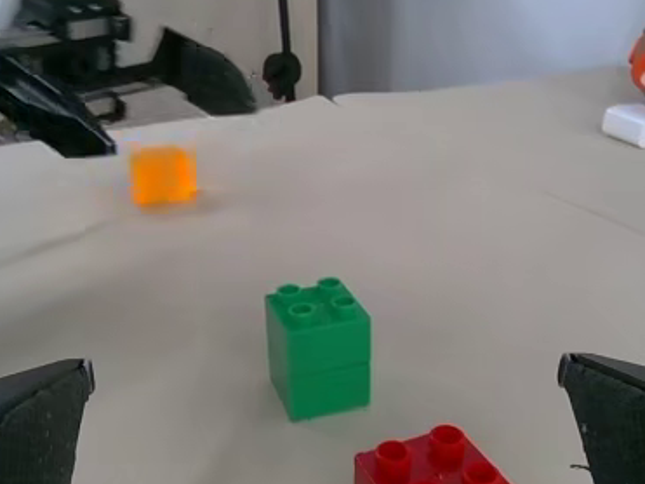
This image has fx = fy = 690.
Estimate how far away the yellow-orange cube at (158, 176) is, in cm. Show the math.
True span ≈ 4.3 cm
Edge pixels: (128, 178), (194, 175)
Span in the image = √((194 − 128)² + (178 − 175)²) = 66 px
Depth = focal length × true span / span in the image = 690 × 4.3 / 66 = 45.0 cm
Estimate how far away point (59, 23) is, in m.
0.331
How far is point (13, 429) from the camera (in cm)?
7.5
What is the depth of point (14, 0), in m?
0.323
